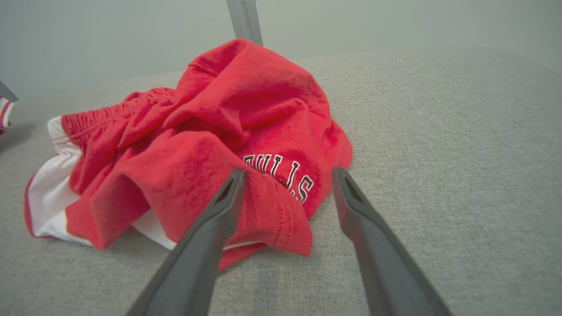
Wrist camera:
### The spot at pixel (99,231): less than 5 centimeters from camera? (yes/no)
no

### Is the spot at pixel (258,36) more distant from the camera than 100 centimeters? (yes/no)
no

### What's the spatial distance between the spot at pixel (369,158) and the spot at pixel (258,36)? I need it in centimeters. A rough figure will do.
They're about 54 centimeters apart.

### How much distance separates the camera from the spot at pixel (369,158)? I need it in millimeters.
Its depth is about 172 millimeters.

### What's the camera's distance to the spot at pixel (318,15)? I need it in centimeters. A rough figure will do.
Close to 54 centimeters.

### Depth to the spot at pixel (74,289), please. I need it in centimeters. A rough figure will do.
Estimated at 13 centimeters.

